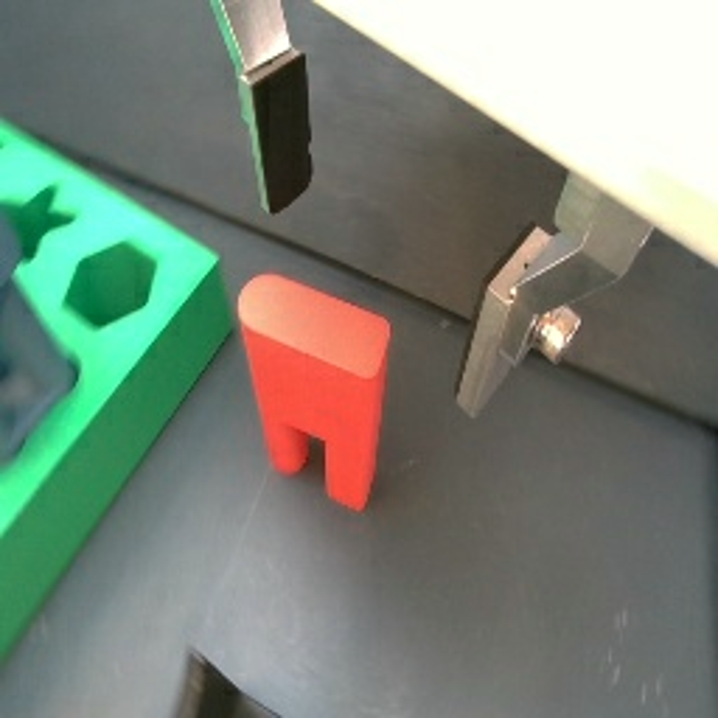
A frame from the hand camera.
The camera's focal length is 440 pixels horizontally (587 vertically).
the spot at pixel (231, 545) camera distance:
235 millimetres
greater camera distance (the spot at pixel (497, 671), the spot at pixel (208, 307)):
the spot at pixel (208, 307)
the spot at pixel (231, 545) to the spot at pixel (259, 82) dist:
179 millimetres
extra camera distance the spot at pixel (71, 312) compared to the spot at pixel (259, 82):
126 millimetres
excess range of the spot at pixel (438, 220) relative to the spot at pixel (93, 385):
77 millimetres
true distance the spot at pixel (208, 307) to the spot at pixel (93, 385):
73 millimetres
